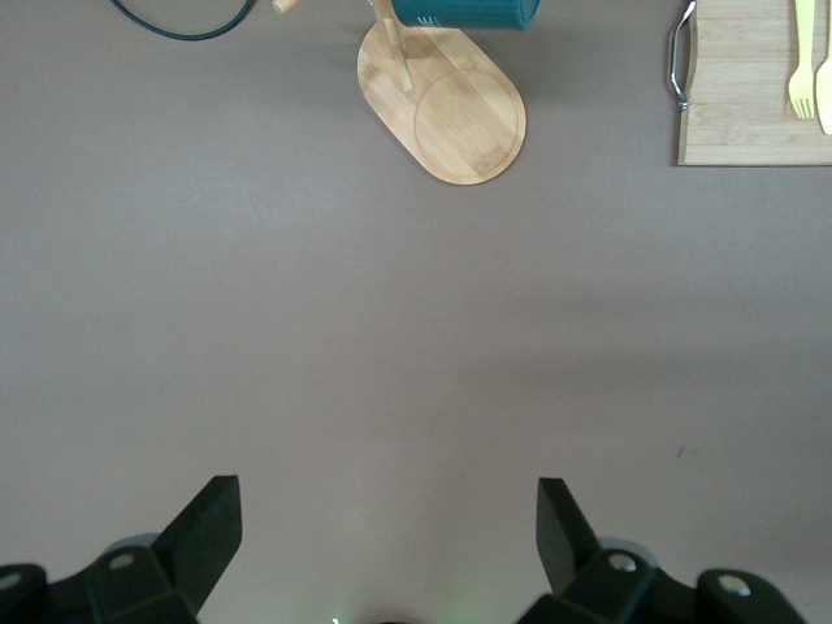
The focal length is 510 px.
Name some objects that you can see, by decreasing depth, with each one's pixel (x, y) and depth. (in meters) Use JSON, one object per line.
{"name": "wooden cutting board", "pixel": [463, 120], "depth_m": 0.580}
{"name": "yellow fork", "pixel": [801, 83], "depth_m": 0.558}
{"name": "wooden cutting board", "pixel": [744, 52], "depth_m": 0.557}

